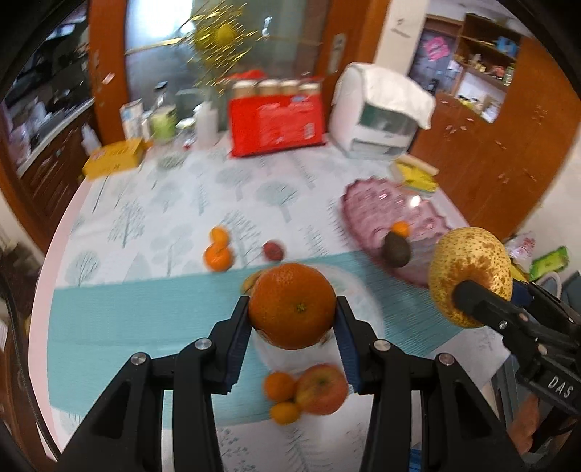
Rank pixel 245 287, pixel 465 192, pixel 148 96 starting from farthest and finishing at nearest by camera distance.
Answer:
1. pixel 465 192
2. pixel 148 96
3. pixel 245 287

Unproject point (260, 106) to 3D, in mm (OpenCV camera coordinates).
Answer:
(-71, -340, 466)

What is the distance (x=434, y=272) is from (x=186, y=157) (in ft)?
1.965

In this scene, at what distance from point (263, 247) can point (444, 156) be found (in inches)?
87.06

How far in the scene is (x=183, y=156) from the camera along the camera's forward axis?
517 millimetres

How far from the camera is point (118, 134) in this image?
19.80 inches

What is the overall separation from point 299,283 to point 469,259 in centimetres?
10.2

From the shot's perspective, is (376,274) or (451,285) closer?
(451,285)

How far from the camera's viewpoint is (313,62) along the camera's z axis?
0.535 m

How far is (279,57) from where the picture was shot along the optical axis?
510 mm

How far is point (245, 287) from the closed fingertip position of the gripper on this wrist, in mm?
190

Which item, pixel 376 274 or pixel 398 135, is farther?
pixel 398 135

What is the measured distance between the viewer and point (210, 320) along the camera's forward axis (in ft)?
0.948

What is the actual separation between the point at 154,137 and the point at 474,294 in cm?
71.7

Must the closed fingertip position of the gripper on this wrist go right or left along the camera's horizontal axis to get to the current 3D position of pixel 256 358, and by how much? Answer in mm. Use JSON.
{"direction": "left", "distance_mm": 44}

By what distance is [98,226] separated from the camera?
0.345 m

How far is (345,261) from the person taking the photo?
0.390 metres

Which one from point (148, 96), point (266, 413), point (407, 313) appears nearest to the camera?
point (266, 413)

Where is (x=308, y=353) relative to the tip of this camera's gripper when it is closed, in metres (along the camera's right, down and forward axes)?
(0.027, 0.113, 0.153)

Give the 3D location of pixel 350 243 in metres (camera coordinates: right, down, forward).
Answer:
(0.117, -0.006, 0.419)

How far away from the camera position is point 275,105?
48.1 cm

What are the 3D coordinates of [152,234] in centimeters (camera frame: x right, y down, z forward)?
(-25.3, -2.1, 35.7)

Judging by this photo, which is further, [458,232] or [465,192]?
[465,192]

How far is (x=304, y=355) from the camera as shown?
281 millimetres

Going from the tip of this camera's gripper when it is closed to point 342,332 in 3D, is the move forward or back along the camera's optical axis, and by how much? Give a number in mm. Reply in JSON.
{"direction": "back", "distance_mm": 34}

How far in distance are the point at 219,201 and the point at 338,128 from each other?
44.3cm

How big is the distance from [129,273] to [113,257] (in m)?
0.056
